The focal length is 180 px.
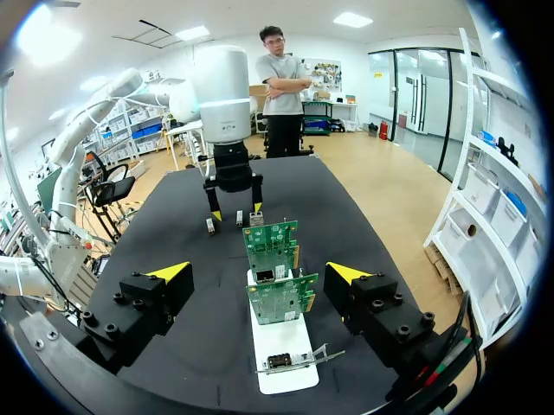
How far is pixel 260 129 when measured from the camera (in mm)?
3271

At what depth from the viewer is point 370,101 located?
375.5 centimetres

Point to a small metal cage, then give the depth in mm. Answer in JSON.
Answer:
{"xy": [266, 277], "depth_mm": 264}

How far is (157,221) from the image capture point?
0.460m

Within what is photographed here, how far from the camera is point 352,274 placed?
8.1 centimetres

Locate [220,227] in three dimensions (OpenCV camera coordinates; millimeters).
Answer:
(-108, 64, 429)

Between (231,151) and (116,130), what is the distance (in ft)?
16.495

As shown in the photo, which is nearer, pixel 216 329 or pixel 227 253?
pixel 216 329

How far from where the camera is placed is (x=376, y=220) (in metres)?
1.429

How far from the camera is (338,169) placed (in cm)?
225.0

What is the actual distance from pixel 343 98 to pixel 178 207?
4.614 meters

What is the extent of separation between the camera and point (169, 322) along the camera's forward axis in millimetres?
64

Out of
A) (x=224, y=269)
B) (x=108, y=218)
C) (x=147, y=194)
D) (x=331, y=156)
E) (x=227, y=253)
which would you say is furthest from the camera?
(x=331, y=156)

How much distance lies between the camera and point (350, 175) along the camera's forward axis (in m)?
2.098

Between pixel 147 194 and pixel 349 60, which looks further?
pixel 349 60

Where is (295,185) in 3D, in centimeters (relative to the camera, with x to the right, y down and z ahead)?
(9.3, -5.0, 55.7)

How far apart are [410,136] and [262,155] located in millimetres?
3541

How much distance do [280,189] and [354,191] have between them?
62.25 inches
